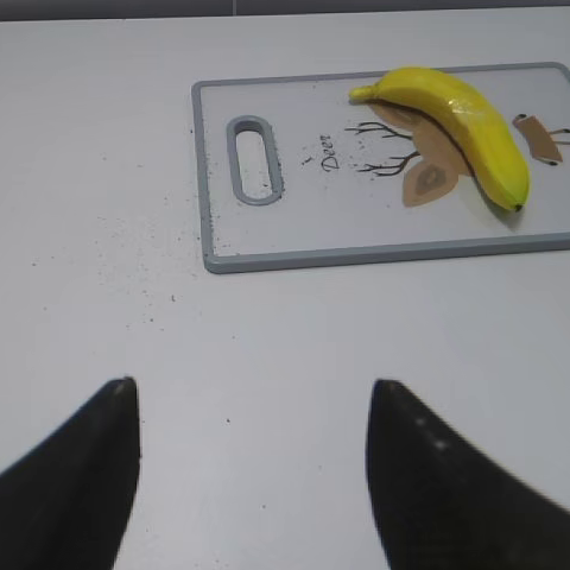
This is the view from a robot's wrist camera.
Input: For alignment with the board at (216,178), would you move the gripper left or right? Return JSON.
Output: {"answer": "left"}
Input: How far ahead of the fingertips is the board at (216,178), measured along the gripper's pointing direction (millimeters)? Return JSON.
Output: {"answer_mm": 371}
